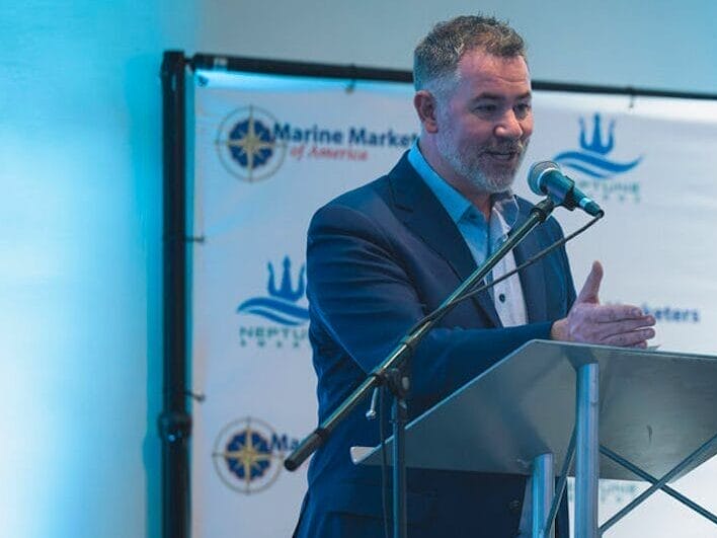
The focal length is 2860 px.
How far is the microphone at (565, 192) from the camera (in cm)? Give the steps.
Edge pixels: (538, 162), (597, 217)
True span across the line of sight ~ 14.6 cm
Span in pixels = sqrt((597 - 538)**2 + (217 - 162)**2) = 81 px
Distance from the camera = focal length * true span / span in pixels = 2860 * 14.6 / 81 = 515.5 cm
